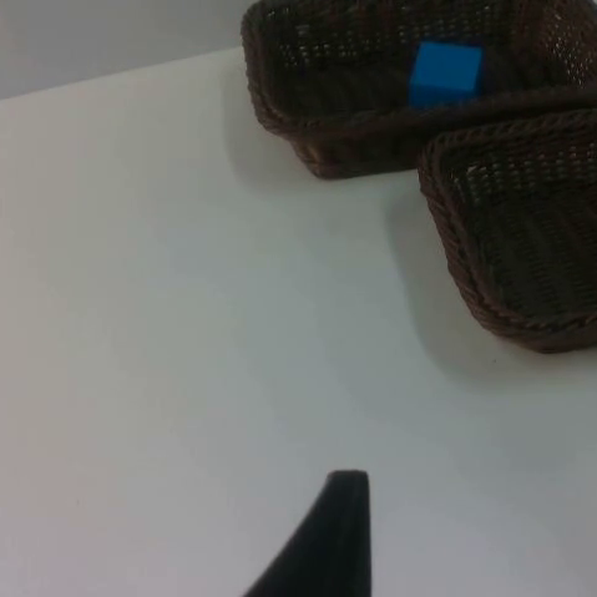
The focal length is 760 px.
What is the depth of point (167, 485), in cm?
43.5
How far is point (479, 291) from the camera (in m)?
0.44
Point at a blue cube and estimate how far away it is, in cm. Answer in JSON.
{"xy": [445, 67], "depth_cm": 58.5}
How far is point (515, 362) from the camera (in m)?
0.49
